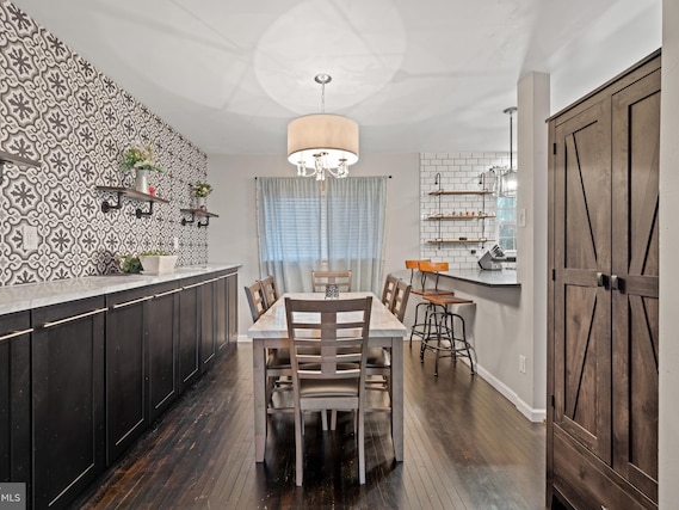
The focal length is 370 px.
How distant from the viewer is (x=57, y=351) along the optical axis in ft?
5.08

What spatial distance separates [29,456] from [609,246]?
7.82 feet

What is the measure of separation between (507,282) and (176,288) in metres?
2.62

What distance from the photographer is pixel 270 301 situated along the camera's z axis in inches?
126

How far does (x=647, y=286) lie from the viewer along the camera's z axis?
1.31 meters

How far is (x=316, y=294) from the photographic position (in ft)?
11.8

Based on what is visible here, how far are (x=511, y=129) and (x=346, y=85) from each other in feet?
6.68

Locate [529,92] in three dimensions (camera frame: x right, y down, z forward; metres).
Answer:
(1.42, -1.22, 2.86)

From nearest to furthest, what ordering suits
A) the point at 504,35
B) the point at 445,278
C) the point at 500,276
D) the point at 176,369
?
the point at 504,35, the point at 176,369, the point at 500,276, the point at 445,278

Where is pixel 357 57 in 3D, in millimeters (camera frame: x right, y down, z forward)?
(118, -1324, 2505)

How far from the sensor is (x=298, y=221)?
4931 millimetres

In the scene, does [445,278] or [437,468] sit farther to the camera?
[445,278]

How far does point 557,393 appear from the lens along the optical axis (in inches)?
69.1

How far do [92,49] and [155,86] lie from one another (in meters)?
0.56

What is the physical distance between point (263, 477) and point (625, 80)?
7.88ft

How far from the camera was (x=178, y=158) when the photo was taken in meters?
4.08

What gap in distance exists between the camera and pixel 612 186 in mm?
1448

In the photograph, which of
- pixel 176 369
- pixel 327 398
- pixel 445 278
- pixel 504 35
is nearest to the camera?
pixel 327 398

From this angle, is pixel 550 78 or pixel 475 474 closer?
pixel 475 474

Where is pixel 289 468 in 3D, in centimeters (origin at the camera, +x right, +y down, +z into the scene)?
(-28, 119, 206)

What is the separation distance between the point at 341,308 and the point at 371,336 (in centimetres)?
35

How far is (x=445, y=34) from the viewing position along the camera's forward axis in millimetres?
2273

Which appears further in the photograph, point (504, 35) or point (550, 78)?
point (550, 78)
